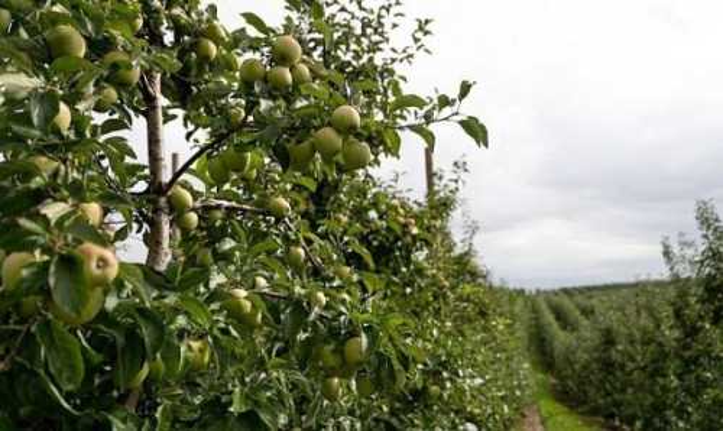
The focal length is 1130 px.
> Determine the physical width of the green leaf near (x=61, y=355). Tell me briefly.
Close to 0.05 metres.
> What length does the unripe apple near (x=86, y=310) have? Tell me briefly.
Somewhere around 0.07 metres.
> What is the true 3D distance from the green leaf near (x=61, y=355) to the unripe apple near (x=86, y=310)? Tell me briefly.
Estimated: 0.07 metres.
